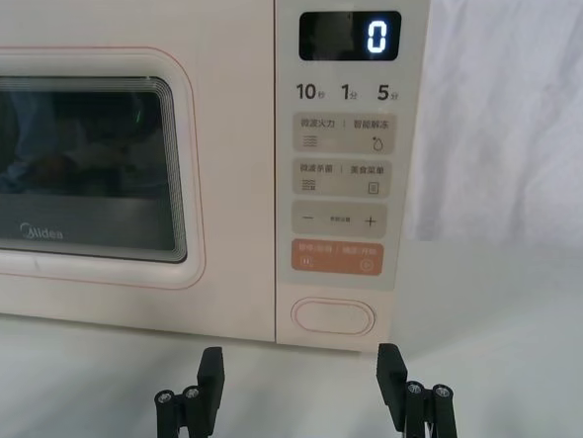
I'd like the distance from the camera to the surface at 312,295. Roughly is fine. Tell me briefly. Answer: The surface at 312,295 sits about 0.27 metres away.
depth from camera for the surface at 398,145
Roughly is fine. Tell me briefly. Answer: Maybe 0.22 metres.
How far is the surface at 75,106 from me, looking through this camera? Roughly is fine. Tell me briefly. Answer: Estimated at 0.24 metres.
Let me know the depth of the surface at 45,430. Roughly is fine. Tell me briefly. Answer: Around 0.22 metres.
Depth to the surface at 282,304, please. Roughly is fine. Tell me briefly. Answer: It's 0.27 metres away.
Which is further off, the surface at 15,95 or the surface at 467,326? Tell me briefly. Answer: I'd go with the surface at 467,326.
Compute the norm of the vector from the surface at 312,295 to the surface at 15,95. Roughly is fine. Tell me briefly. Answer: 0.23 metres
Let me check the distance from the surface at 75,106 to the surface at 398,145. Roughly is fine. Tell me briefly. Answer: Roughly 0.20 metres.
